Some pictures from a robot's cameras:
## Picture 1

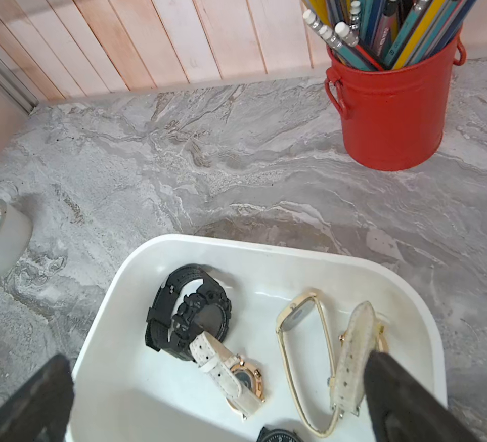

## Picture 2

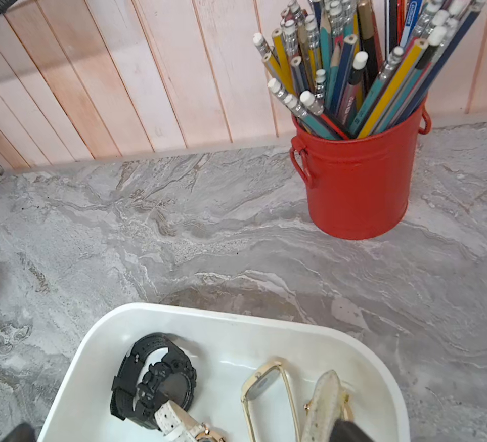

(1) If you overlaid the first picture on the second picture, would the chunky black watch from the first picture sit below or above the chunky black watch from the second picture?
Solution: above
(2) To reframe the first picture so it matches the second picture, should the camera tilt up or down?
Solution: up
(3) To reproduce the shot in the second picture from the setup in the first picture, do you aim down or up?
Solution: up
